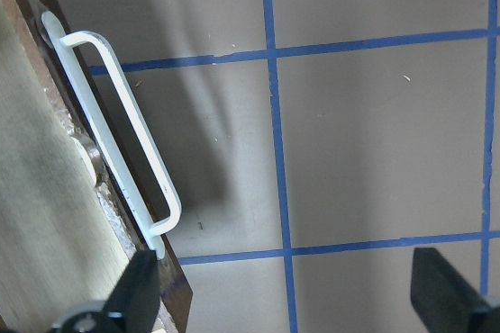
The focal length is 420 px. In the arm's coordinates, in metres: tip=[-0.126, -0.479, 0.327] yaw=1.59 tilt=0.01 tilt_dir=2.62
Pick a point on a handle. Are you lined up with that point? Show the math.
Handle: pixel (63, 42)
Where the gripper would land: (269, 132)
Gap right in the image ≈ -0.155 m
Gap up in the image ≈ 0.092 m
Image right, in the arm's axes = (cos(yaw), sin(yaw)) = (cos(1.59), sin(1.59)) = (-0.019, 1.000)
Image up, in the arm's axes = (-sin(yaw), cos(yaw)) = (-1.000, -0.019)
Move = gap right × image right + gap up × image up = -0.155 × (-0.019, 1.000) + 0.092 × (-1.000, -0.019) = (-0.089, -0.157) m
Goal = tip + move = (-0.126, -0.479) + (-0.089, -0.157) = (-0.215, -0.636) m
Distance to move = √((-0.089)² + (-0.157)²) = 0.180 m
Lined up (within 0.02 m)? 0.180 ≥ 0.02, so no
